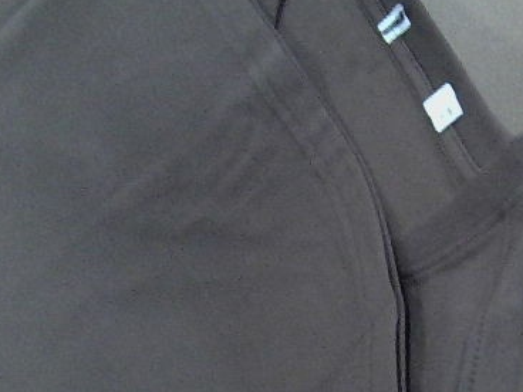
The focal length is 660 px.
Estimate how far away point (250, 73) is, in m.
0.290
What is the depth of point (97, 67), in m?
0.314
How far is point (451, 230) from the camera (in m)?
0.252
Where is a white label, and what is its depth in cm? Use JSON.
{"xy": [444, 108], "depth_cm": 26.8}
